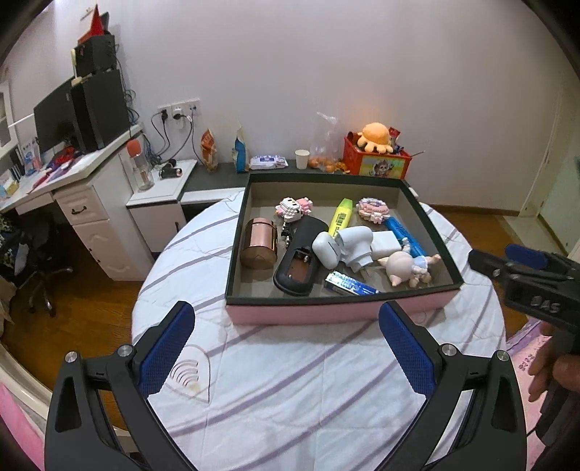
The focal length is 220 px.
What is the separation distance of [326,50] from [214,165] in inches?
33.33

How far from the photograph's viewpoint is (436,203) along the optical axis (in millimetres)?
1524

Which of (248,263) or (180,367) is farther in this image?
(248,263)

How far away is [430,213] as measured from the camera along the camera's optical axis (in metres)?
0.386

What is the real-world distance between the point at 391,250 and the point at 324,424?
0.235m

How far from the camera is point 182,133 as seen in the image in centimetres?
103.6

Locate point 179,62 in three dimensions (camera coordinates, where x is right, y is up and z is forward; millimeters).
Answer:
(-520, 877, 759)

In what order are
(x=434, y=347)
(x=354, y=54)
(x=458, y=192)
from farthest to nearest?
(x=458, y=192) > (x=354, y=54) > (x=434, y=347)

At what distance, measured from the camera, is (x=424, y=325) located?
22.8cm

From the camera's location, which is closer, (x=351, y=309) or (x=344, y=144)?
(x=351, y=309)

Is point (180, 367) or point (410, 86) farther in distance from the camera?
point (410, 86)

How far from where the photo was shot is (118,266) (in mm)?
972

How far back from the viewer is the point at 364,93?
950 millimetres

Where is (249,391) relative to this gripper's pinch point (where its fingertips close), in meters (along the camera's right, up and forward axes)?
(-0.035, -0.118, 0.053)

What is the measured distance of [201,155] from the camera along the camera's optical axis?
41.51 inches

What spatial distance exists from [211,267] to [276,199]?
0.547 ft

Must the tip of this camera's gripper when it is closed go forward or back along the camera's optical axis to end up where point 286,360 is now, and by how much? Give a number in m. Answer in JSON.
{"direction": "forward", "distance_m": 0.079}

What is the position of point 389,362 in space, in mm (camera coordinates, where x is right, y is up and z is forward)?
(118, -138, 201)

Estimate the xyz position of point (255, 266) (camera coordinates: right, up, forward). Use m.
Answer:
(-0.038, -0.036, 0.286)

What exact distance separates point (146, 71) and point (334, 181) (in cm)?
117.5

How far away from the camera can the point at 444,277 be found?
0.244 meters

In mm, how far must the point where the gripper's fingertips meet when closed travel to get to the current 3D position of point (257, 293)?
143

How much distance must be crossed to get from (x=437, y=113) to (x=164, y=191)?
163.6 cm

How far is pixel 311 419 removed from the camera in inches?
6.39

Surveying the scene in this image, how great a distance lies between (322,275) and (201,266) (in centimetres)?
16.5

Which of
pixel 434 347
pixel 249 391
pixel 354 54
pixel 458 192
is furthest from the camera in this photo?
pixel 458 192

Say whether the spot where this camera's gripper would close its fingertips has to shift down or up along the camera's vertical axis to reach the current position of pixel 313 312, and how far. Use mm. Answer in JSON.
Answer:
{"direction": "down", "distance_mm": 42}
